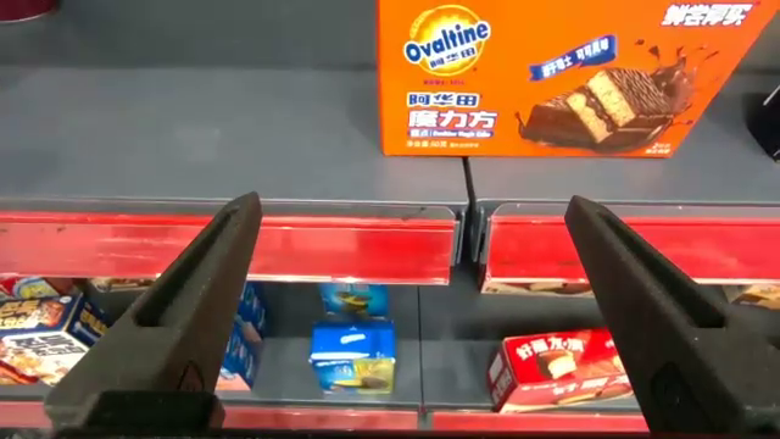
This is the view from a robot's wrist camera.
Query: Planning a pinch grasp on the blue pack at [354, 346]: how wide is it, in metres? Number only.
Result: 0.099
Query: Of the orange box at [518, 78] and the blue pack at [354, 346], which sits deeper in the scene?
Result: blue pack
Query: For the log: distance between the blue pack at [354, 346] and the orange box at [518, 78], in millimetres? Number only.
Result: 368
